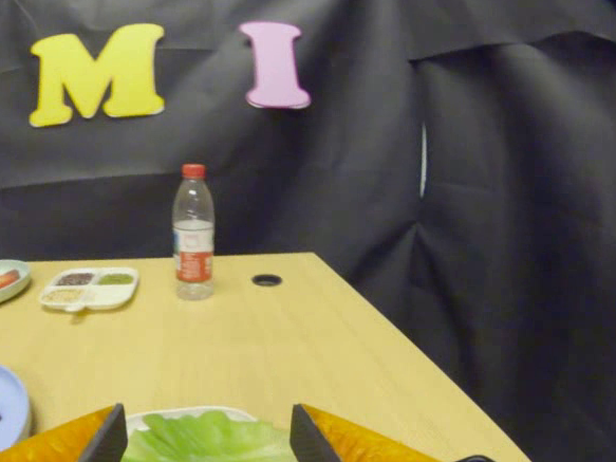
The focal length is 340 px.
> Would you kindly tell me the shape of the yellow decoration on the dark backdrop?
The letter M
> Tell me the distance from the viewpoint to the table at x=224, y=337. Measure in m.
Around 0.382 m.
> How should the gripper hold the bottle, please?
Gently around its middle, kept upright
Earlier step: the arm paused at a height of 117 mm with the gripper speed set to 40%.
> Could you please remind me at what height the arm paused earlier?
117 mm
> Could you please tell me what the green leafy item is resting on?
The green leafy item is resting on a white plate.
